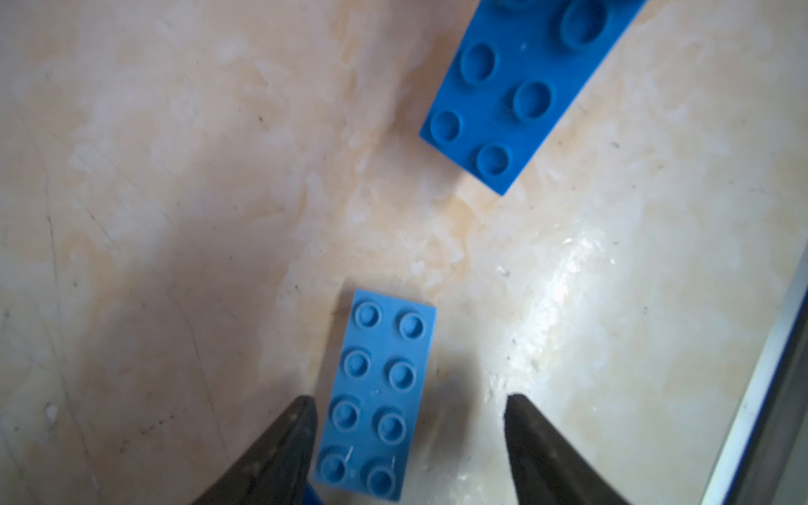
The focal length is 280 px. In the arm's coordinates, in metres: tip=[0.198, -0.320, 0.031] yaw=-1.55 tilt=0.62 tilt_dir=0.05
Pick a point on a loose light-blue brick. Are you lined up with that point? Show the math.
Loose light-blue brick: pixel (377, 394)
Going straight down, the gripper lands at: (408, 407)
Offset right in the image ≈ -0.011 m
Offset up in the image ≈ 0.003 m
Image right, in the arm's axes = (cos(yaw), sin(yaw)) = (cos(-1.55), sin(-1.55)) = (0.021, -1.000)
Image up, in the arm's axes = (-sin(yaw), cos(yaw)) = (1.000, 0.021)
Move = offset right * image right + offset up * image up = -0.011 * (0.021, -1.000) + 0.003 * (1.000, 0.021) = (0.003, 0.011) m
Goal = tip + move = (0.198, -0.320) + (0.003, 0.011) = (0.201, -0.309) m
Length of the move = sqrt(0.003^2 + 0.011^2) = 0.011 m
Lined up (within 0.02 m)? 0.011 < 0.02, so yes
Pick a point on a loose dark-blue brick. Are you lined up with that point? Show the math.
Loose dark-blue brick: pixel (520, 87)
Going straight down, the gripper lands at: (408, 407)
Offset right in the image ≈ 0.030 m
Offset up in the image ≈ 0.084 m
Image right, in the arm's axes = (cos(yaw), sin(yaw)) = (cos(-1.55), sin(-1.55)) = (0.021, -1.000)
Image up, in the arm's axes = (-sin(yaw), cos(yaw)) = (1.000, 0.021)
Move = offset right * image right + offset up * image up = 0.030 * (0.021, -1.000) + 0.084 * (1.000, 0.021) = (0.085, -0.028) m
Goal = tip + move = (0.198, -0.320) + (0.085, -0.028) = (0.283, -0.348) m
Length of the move = sqrt(0.085^2 + (-0.028)^2) = 0.089 m
Lined up (within 0.02 m)? 0.089 >= 0.02, so no
